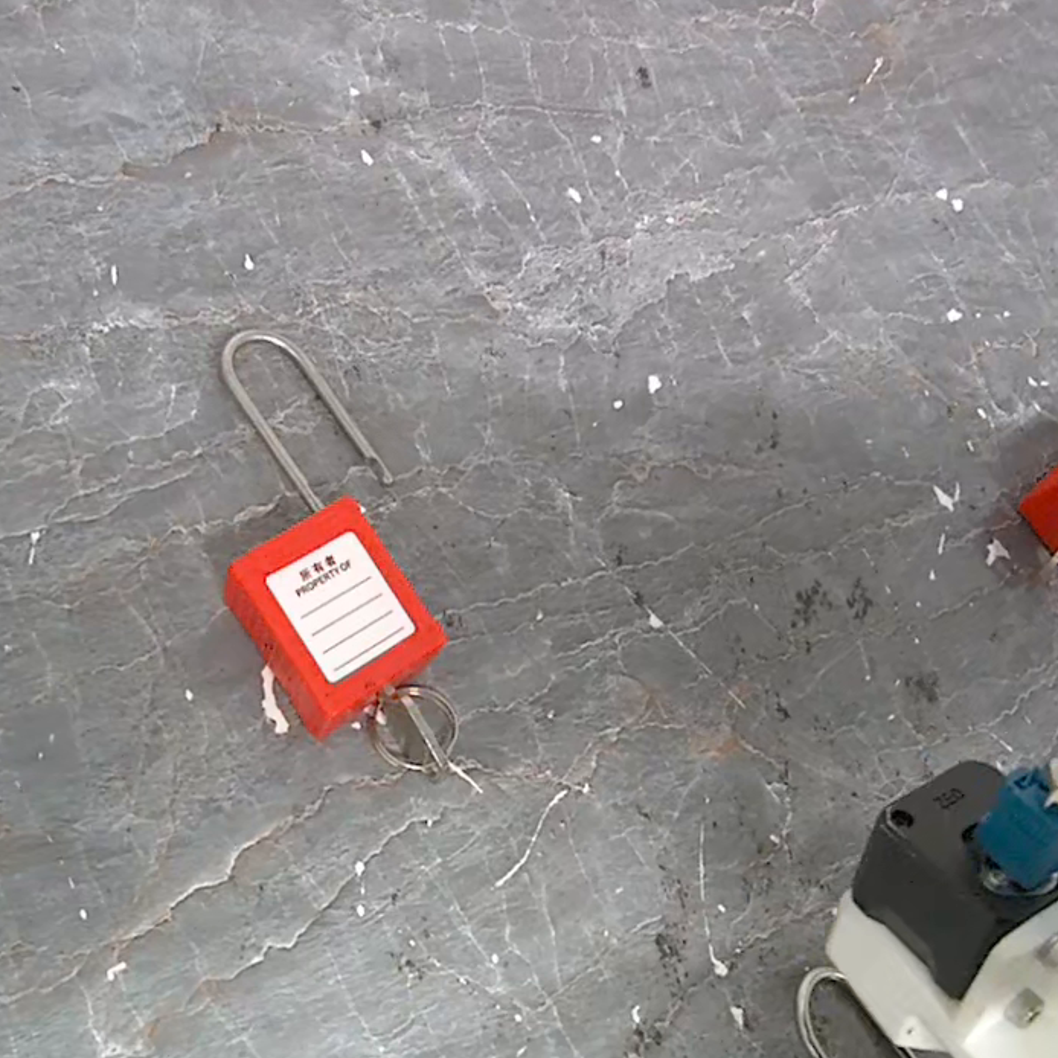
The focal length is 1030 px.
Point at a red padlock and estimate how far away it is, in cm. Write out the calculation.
Location: (322, 596)
Endpoints: (224, 589), (378, 537)
Size in the image = √((378 − 224)² + (589 − 537)²) = 163 px
True size ≈ 4.2 cm
Distance = focal length × true size ÷ size in the image = 1030 × 4.2 ÷ 163 = 26.5 cm
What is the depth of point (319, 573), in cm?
25.9
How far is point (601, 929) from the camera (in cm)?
27.4
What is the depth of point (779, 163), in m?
0.380
